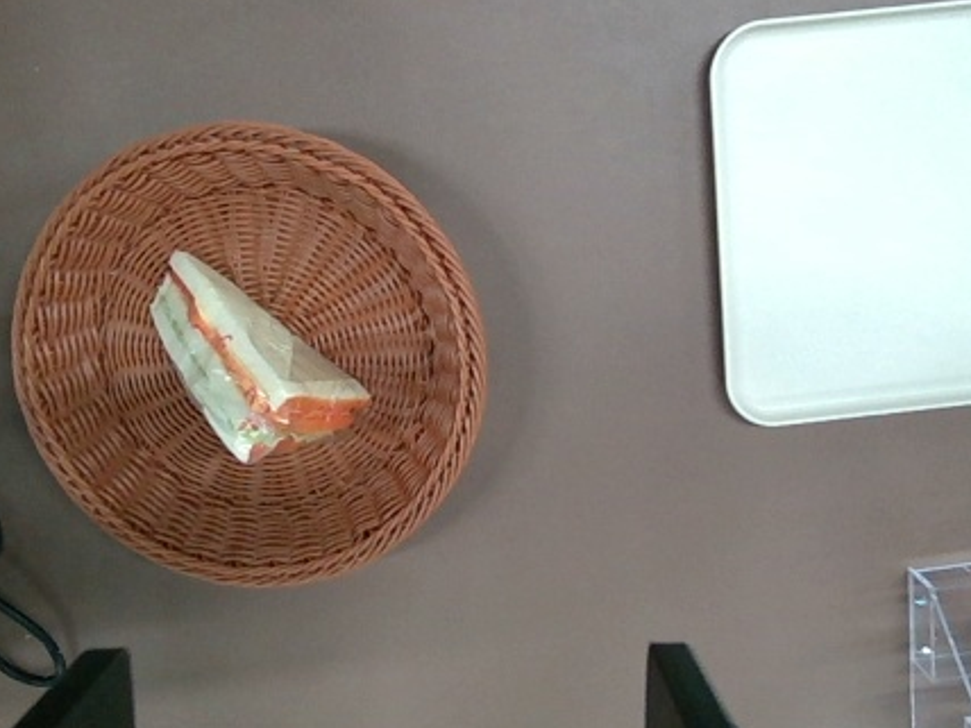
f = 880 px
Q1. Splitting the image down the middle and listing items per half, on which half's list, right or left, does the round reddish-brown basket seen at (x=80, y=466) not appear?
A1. right

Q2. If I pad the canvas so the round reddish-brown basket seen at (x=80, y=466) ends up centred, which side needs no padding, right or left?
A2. right

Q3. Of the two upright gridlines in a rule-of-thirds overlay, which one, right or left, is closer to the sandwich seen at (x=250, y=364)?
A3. left

